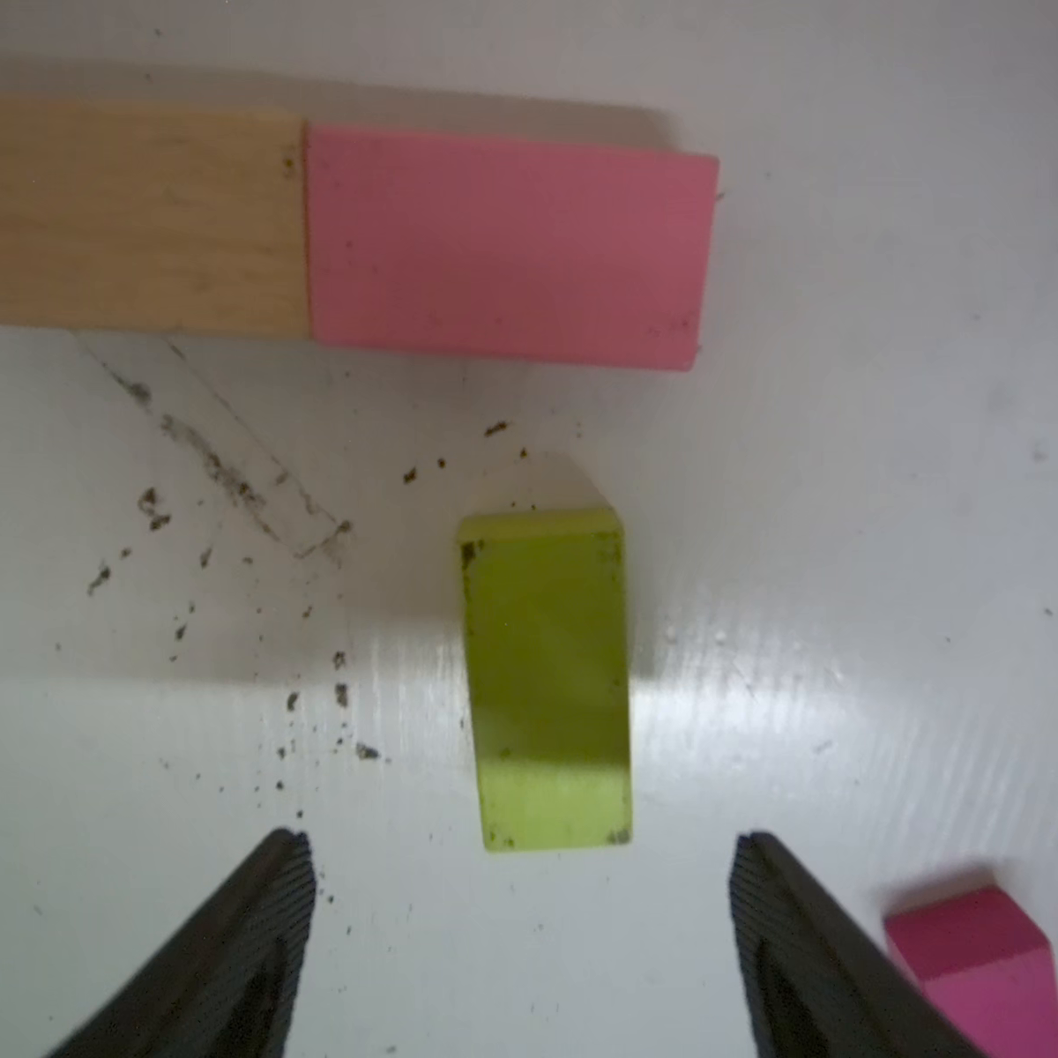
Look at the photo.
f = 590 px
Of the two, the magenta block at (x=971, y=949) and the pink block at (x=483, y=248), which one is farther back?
I think the magenta block.
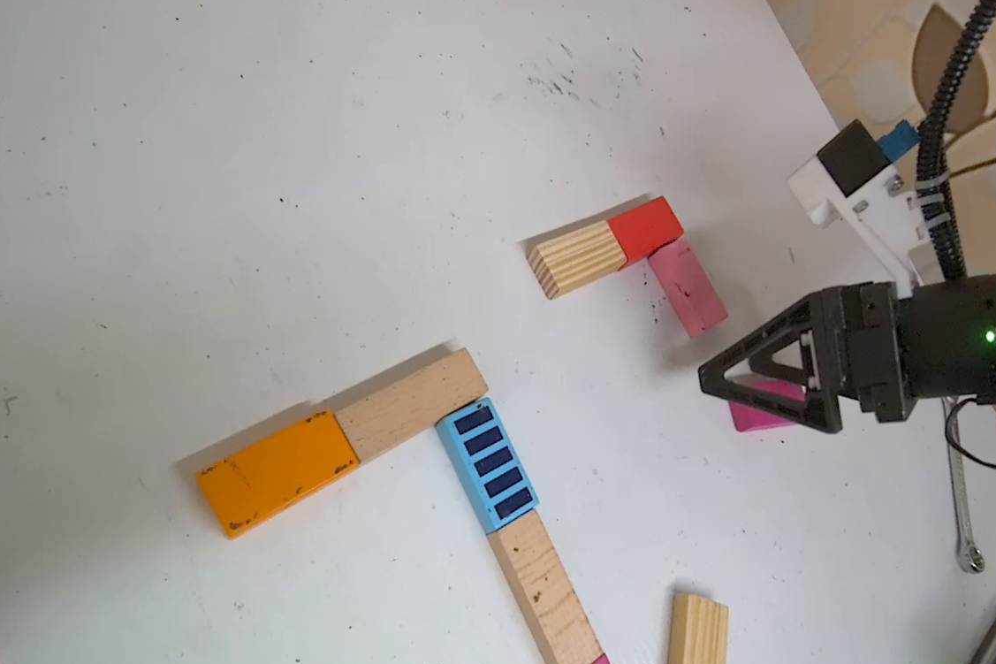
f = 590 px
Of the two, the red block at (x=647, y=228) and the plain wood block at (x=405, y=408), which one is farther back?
I think the red block.
